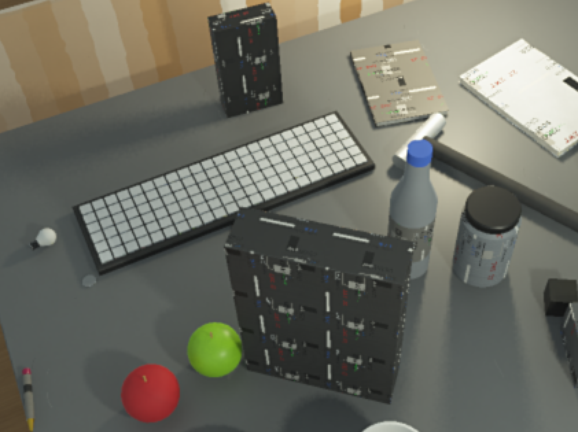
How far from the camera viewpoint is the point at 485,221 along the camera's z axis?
1.026 meters

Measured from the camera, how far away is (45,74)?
1406mm

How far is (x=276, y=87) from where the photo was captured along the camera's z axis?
4.360 ft

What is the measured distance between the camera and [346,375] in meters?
0.994

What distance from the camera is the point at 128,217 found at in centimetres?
120.7

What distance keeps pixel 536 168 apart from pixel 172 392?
640 mm

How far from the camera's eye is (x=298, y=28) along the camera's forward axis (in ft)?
5.111

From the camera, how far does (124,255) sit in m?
1.169

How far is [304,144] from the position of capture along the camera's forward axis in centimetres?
128.0

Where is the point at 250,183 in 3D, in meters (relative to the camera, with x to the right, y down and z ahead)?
(-0.057, -0.049, 1.237)

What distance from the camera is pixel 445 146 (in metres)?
1.254

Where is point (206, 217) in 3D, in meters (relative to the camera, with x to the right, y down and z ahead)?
(-0.118, 0.002, 1.200)

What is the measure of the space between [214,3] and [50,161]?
39.3 centimetres

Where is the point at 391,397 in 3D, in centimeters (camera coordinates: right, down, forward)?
(12.8, 22.5, 102.6)

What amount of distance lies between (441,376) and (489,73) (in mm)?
559
